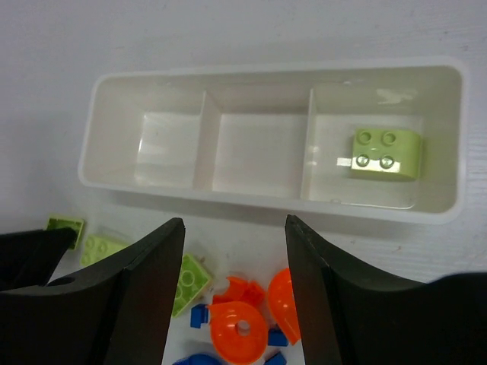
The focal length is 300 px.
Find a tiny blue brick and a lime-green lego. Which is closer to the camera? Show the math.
Tiny blue brick: pixel (278, 338), depth ≈ 23.3 cm
Lime-green lego: pixel (386, 153), depth ≈ 20.7 cm
Depths: 20.7 < 23.3
Closer: lime-green lego
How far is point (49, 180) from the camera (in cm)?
34.1
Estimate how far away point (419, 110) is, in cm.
21.9
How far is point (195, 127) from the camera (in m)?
0.287
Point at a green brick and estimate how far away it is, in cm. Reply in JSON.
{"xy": [77, 224], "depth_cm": 31.6}
